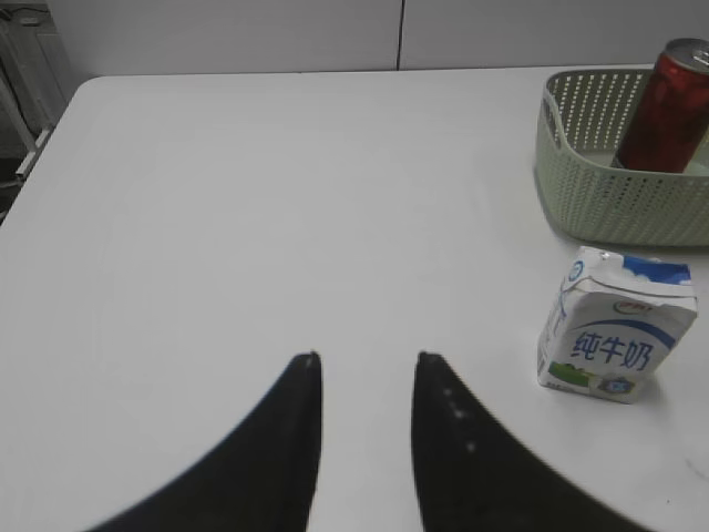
- the point at (402, 298) observed depth: 42.0 centimeters
- the green basket near (604, 190) distance from viewpoint: 41.5 centimeters
- the point at (172, 340) distance from viewpoint: 38.8 centimeters
- the point at (106, 187) camera distance: 50.3 centimeters
- distance from camera to the point at (674, 457): 34.5 centimeters
- the point at (659, 39) depth value: 68.5 centimeters
- the point at (104, 317) depth from viewpoint: 40.1 centimeters
